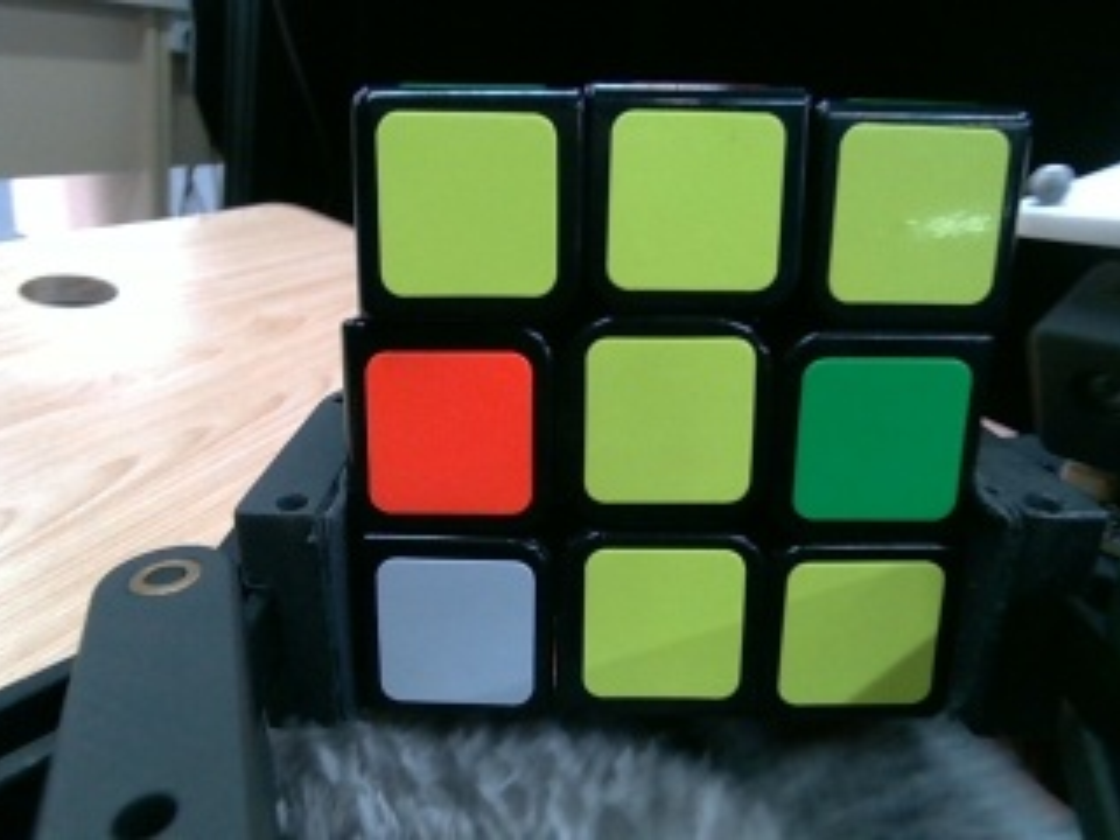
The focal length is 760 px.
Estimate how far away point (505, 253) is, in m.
0.072
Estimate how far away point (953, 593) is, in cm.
8.0
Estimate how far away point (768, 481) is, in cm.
7.8
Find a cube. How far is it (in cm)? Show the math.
Pixel: (673, 404)
Edge pixels: (586, 420), (754, 420)
Apparent size = 754 - 586 = 168 px
True size: about 1.7 cm
Depth = focal length * true size / apparent size = 760 * 1.7 / 168 = 7.7 cm
